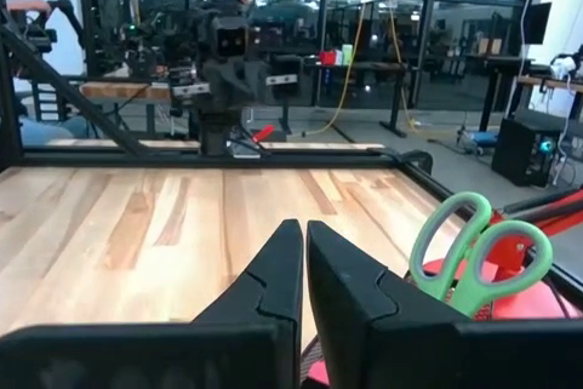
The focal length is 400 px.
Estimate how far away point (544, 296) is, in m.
0.35
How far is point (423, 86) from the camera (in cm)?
470.6
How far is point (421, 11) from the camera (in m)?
4.46
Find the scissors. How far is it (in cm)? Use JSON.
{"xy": [476, 292], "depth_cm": 23.1}
